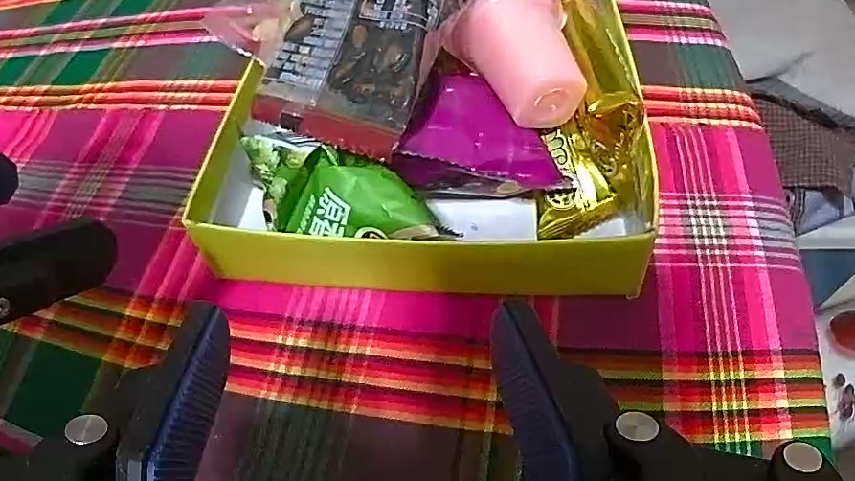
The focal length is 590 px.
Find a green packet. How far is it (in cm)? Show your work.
Position in the image: (324, 193)
Edge pixels: (338, 236), (348, 153)
Span in pixels = √((348 - 338)² + (236 - 153)²) = 84 px
Physical span ≈ 2.5 cm
Distance from the camera = focal length · physical span / span in pixels = 590 · 2.5 / 84 = 17.6 cm
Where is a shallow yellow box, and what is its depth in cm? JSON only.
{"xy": [563, 266], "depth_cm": 16.8}
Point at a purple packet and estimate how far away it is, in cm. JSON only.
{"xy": [462, 145], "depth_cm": 18.3}
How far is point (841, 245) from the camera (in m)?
0.504
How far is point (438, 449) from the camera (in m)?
0.155
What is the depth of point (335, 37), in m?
0.187
